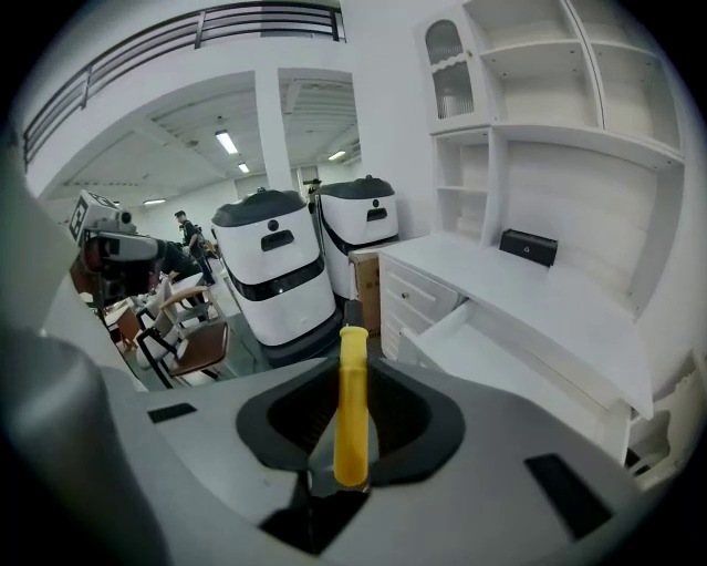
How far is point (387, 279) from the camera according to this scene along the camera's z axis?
0.715 m

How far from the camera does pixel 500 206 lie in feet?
1.818

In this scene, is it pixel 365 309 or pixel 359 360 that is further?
pixel 365 309

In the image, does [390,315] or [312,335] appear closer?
[390,315]

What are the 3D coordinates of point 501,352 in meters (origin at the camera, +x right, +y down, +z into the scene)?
(0.393, 0.187, 0.338)

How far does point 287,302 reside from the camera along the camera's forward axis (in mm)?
870

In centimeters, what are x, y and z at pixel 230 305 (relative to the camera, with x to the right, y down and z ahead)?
(-172.3, 31.5, 203.6)

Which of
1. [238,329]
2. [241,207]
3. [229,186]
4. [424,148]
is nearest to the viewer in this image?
[241,207]

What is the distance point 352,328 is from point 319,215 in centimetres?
116.7

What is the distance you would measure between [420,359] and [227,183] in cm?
607.6

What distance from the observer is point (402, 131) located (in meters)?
0.932

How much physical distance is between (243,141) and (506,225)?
434.4 cm

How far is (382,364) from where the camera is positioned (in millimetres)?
96

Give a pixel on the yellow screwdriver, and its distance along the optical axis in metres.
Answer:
(352, 404), 0.099 metres

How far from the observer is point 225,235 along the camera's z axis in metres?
0.644

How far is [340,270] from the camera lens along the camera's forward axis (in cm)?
116.5

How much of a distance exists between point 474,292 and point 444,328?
12.2 centimetres

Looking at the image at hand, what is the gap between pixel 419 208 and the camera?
43.43 inches
